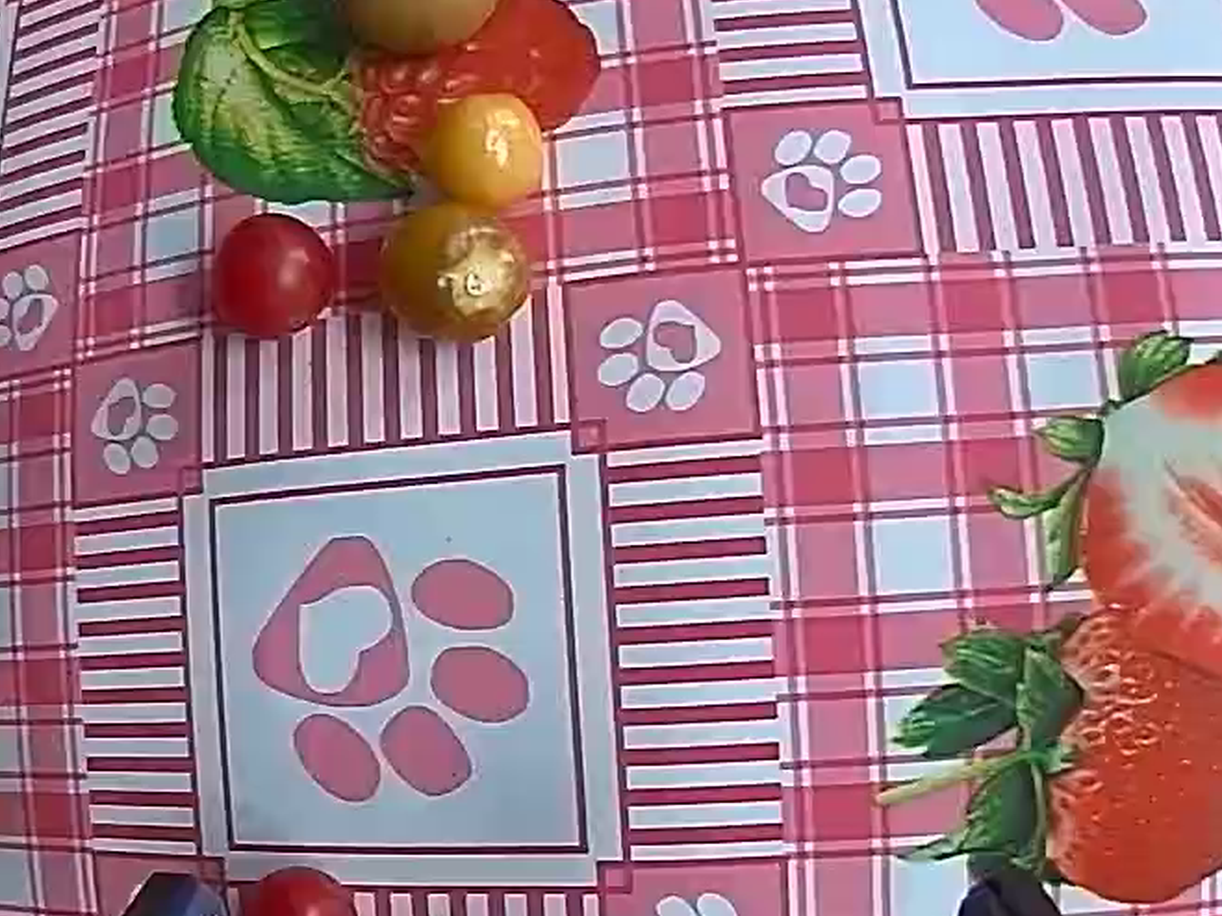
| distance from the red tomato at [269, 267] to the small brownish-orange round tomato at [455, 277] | 3.4 cm |
